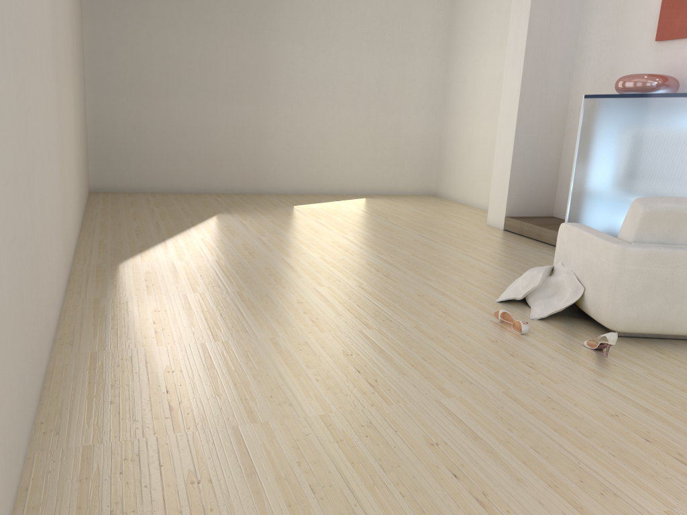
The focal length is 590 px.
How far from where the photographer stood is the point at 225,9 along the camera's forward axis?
27.1ft

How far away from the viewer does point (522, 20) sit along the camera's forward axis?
263 inches

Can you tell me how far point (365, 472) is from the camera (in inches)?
81.9

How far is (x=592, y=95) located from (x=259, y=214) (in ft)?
12.7

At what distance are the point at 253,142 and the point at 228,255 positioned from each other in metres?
4.14

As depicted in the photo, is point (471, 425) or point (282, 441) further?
point (471, 425)

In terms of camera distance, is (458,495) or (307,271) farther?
(307,271)

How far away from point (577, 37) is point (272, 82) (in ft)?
13.7

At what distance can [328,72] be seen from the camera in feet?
29.5

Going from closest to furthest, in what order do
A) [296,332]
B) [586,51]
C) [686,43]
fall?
[296,332], [686,43], [586,51]

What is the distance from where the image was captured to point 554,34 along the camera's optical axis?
6.74m

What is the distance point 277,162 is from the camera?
903cm

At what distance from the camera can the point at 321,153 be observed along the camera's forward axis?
924cm

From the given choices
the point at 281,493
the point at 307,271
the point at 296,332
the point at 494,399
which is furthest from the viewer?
the point at 307,271

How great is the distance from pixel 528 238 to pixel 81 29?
587 centimetres

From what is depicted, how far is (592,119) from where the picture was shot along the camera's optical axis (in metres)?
5.79

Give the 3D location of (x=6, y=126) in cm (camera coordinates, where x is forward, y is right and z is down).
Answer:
(187, -106, -41)

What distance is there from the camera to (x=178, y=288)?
4.07 metres

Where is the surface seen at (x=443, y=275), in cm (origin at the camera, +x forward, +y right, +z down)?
(482, 81, 15)

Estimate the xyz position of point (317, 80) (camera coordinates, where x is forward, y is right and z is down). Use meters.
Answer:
(8.95, -0.39, -2.67)

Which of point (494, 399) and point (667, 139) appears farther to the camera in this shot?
point (667, 139)

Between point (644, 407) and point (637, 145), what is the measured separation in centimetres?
335

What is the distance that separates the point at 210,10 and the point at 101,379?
22.5ft
